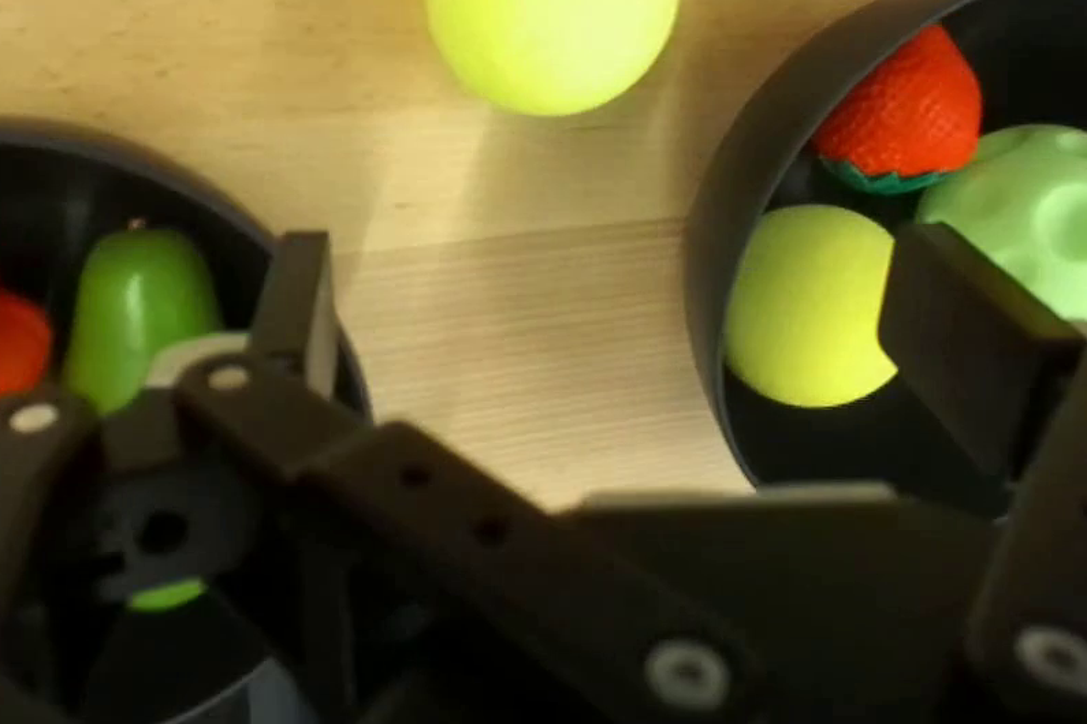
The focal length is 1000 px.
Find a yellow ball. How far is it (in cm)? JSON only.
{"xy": [803, 303], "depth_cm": 27.9}
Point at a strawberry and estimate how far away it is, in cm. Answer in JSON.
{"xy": [905, 105], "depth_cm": 26.7}
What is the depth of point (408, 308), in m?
0.302
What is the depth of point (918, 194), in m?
0.315
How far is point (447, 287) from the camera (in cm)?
30.2
